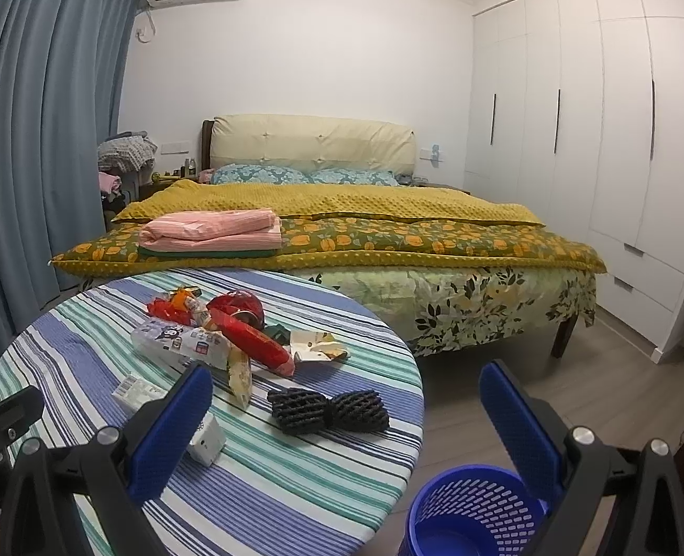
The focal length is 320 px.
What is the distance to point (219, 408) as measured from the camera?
32.8 centimetres

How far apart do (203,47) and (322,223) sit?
2361 mm

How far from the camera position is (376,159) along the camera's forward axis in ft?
8.347

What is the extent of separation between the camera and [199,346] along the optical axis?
0.365 metres

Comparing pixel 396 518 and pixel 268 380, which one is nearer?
pixel 268 380

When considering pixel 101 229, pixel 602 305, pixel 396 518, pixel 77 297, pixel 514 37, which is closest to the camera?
pixel 77 297

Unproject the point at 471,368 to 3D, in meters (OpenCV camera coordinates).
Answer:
(0.504, 0.351, 1.149)

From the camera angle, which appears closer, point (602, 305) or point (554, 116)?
point (602, 305)

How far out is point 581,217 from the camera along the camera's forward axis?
1.656 meters

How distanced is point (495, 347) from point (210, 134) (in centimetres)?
249.8

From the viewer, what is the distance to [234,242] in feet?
2.265

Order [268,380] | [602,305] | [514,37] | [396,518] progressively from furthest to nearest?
[514,37]
[602,305]
[396,518]
[268,380]

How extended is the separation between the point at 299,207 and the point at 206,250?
1.708ft

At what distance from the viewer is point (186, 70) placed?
2096mm

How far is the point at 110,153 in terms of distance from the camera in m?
1.816

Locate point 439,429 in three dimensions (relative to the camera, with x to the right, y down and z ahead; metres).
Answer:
(0.297, 0.460, 0.872)

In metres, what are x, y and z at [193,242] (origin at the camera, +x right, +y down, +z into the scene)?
(-0.334, -0.080, 0.668)

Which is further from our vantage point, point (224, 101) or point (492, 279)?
point (224, 101)

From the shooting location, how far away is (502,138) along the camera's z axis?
2367mm

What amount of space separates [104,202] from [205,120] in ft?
3.594

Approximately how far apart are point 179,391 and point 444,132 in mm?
3234

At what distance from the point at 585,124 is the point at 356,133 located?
5.864 feet

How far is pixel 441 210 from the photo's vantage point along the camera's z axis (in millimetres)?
1307
